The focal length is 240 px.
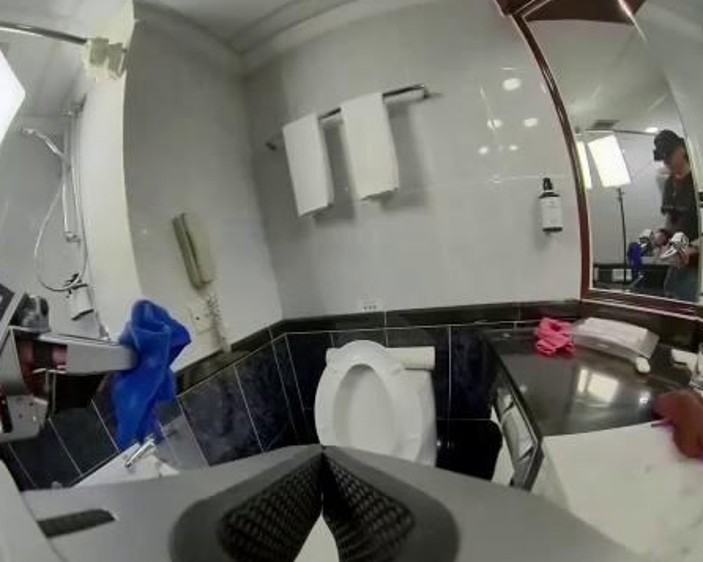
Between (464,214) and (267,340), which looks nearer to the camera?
(464,214)

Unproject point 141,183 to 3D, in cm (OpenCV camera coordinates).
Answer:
(-54.5, -28.9, 48.9)

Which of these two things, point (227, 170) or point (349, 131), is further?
point (227, 170)

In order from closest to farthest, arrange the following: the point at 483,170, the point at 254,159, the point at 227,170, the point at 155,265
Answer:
1. the point at 155,265
2. the point at 483,170
3. the point at 227,170
4. the point at 254,159

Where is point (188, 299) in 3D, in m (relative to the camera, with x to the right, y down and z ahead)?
(-0.468, 0.040, 0.592)

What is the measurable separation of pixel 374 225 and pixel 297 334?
1.833 ft

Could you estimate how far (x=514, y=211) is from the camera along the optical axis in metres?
0.701

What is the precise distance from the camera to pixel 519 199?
2.266ft

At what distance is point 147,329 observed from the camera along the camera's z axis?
181 millimetres

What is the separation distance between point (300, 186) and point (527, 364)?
0.872 meters

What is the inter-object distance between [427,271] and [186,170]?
0.856 metres

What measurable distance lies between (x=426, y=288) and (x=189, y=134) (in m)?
0.964

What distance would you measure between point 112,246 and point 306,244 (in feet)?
2.175

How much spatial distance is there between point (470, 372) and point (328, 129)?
3.410ft

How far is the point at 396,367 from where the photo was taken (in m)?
0.660

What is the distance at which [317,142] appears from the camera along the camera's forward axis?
2.563ft

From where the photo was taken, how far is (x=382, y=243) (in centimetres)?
84.7

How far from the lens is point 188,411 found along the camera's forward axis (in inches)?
19.89

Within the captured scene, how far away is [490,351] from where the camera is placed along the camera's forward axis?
2.238ft

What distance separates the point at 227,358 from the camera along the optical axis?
68.7cm

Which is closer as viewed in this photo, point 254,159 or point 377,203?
point 377,203

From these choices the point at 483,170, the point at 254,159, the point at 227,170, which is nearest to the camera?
the point at 483,170

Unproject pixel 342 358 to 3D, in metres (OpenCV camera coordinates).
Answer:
(-0.025, 0.246, 0.730)
